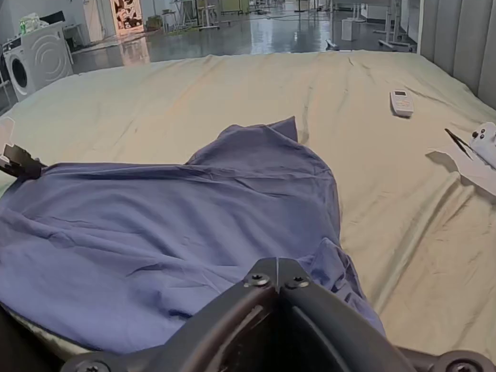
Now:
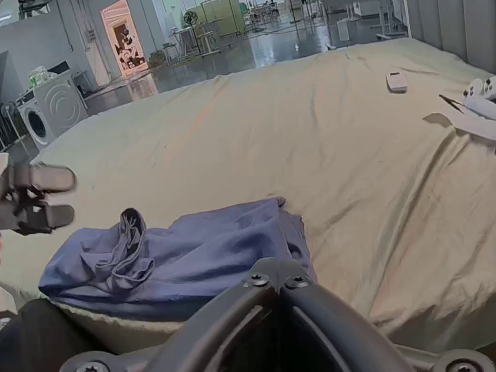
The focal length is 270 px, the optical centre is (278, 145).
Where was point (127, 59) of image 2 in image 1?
[124, 18]
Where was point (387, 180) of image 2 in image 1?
[380, 228]
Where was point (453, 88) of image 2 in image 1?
[461, 124]
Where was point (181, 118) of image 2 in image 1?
[160, 98]
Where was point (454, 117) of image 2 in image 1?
[460, 161]
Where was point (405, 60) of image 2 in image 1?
[412, 80]
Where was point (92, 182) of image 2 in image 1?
[56, 152]
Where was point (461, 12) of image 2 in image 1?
[482, 43]
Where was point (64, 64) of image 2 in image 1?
[60, 14]
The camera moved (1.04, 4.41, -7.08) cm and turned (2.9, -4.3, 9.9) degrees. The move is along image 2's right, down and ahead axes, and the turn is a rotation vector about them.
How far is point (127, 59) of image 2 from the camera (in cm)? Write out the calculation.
Same point in image 1: (124, 18)
Lens distortion: too large to triangulate
Depth ≈ 722.8 cm
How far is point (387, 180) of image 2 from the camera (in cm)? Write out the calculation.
Same point in image 1: (380, 228)
Lens distortion: too large to triangulate
Depth ≈ 37.5 cm
